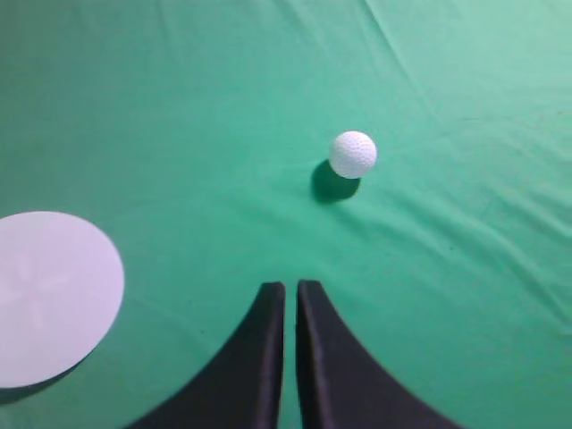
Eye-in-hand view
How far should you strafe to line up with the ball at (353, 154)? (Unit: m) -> 0.050 m right
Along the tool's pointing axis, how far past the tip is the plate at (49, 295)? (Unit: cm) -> 15.8 cm
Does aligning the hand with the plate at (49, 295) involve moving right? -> no
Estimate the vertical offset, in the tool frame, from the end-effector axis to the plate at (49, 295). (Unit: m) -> 0.098 m down
